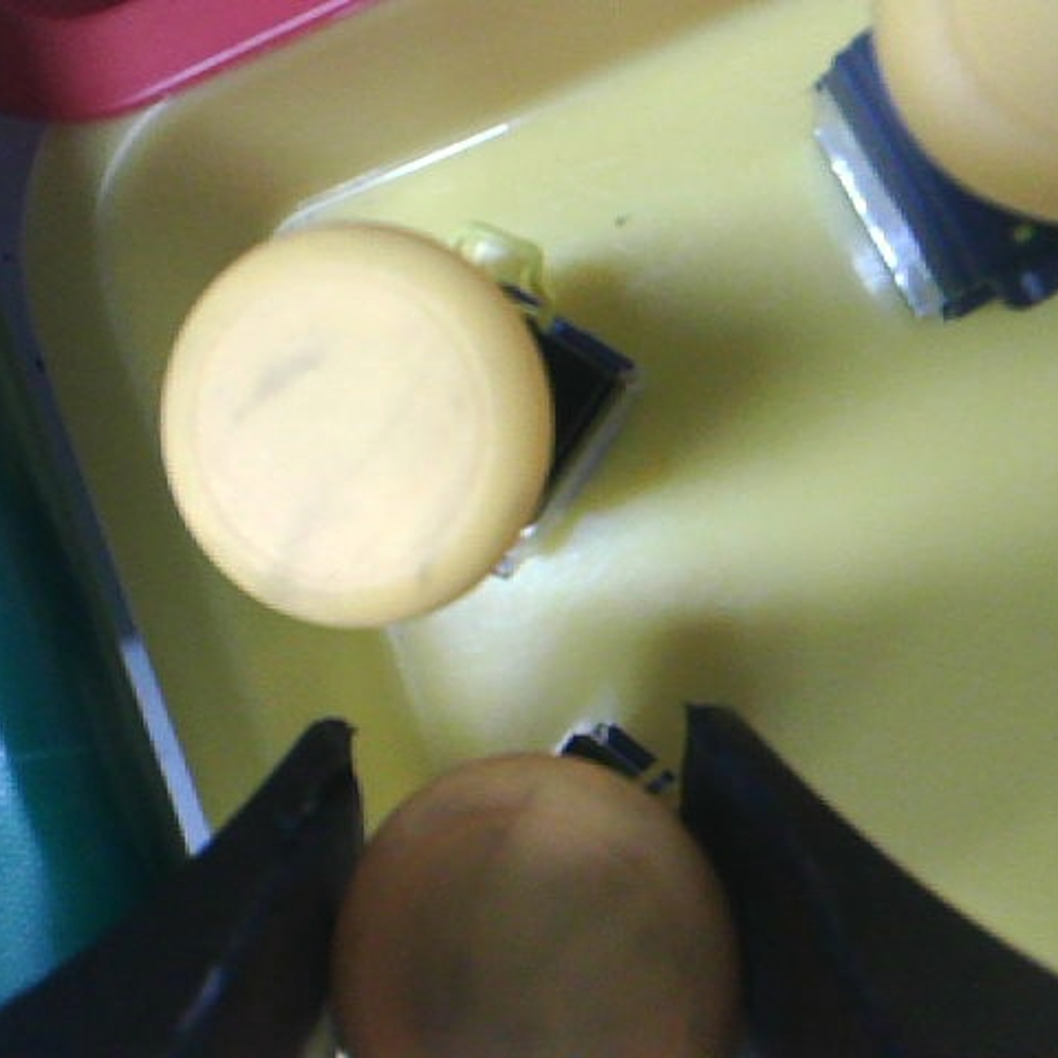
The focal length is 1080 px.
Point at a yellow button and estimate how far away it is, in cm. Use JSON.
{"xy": [360, 408], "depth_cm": 10.1}
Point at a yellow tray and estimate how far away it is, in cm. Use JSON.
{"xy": [929, 545], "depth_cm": 16.7}
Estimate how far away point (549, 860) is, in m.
0.092
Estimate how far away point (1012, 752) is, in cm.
16.7
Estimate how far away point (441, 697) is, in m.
0.182
